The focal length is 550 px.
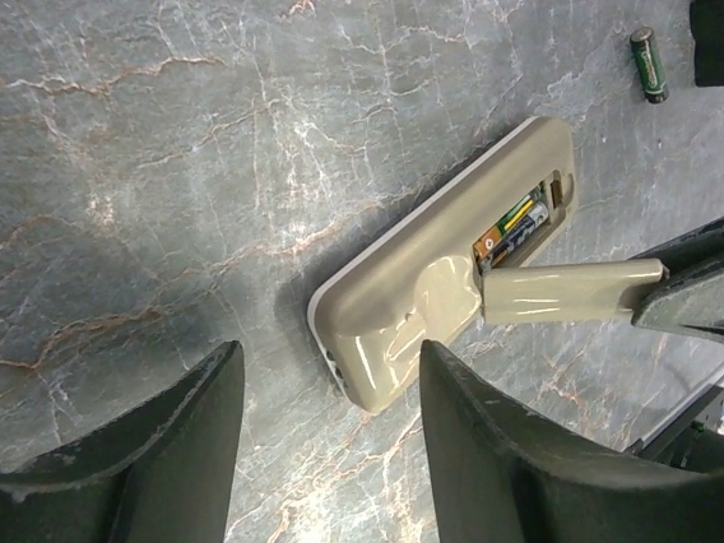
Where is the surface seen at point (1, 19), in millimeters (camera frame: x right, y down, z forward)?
(-70, -49, 104)

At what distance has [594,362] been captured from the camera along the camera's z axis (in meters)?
0.33

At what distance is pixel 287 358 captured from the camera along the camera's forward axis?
170 millimetres

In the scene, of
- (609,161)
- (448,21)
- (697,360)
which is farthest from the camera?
(697,360)

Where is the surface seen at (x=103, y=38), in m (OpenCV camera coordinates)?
(-0.056, -0.050, 0.116)

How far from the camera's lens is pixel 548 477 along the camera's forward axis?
0.200 feet

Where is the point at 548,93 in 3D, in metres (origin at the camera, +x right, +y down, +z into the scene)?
(0.078, -0.075, 0.237)

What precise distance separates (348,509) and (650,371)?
0.29m

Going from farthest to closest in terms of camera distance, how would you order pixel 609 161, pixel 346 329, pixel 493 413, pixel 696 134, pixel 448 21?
pixel 696 134, pixel 609 161, pixel 448 21, pixel 346 329, pixel 493 413

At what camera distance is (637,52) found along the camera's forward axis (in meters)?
0.28

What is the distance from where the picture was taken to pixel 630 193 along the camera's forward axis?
31.5cm

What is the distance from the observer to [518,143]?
0.20 m

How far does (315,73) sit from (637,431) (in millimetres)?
383

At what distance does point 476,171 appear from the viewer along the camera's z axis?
0.645ft

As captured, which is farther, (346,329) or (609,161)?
(609,161)

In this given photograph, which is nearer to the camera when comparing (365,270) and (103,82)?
(103,82)

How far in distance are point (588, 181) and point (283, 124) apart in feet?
0.60

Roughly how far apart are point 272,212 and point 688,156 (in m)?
0.32

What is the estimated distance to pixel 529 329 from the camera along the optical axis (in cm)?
27.0

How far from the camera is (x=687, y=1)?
0.31 meters

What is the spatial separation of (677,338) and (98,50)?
44.5 cm

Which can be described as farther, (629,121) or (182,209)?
(629,121)
